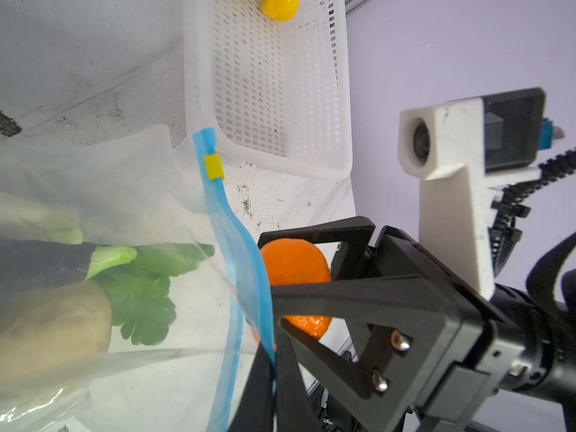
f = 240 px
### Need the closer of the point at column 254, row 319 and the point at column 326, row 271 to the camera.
the point at column 254, row 319

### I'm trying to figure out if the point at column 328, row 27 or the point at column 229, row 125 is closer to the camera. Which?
the point at column 229, row 125

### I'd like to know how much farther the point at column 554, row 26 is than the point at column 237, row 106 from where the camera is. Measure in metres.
0.075 m

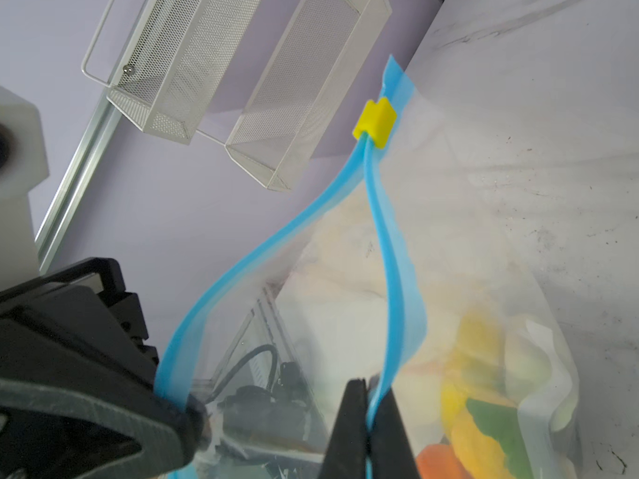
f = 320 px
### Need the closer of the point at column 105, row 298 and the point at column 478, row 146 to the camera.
the point at column 105, row 298

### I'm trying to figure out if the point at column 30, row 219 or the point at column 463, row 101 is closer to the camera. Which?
the point at column 30, row 219

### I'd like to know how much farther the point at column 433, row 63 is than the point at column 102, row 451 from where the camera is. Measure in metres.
0.417 m

